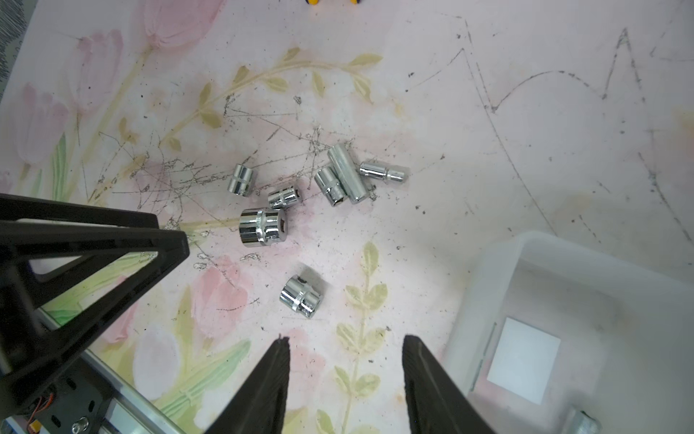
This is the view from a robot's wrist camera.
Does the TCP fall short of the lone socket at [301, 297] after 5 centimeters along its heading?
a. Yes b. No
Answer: a. Yes
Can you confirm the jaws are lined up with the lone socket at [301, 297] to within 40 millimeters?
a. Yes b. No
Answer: b. No
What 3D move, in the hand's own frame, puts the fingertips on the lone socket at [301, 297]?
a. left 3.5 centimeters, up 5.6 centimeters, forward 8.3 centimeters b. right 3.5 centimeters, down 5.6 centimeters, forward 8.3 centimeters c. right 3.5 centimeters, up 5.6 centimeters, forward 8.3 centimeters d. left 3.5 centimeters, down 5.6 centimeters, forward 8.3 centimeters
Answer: d. left 3.5 centimeters, down 5.6 centimeters, forward 8.3 centimeters
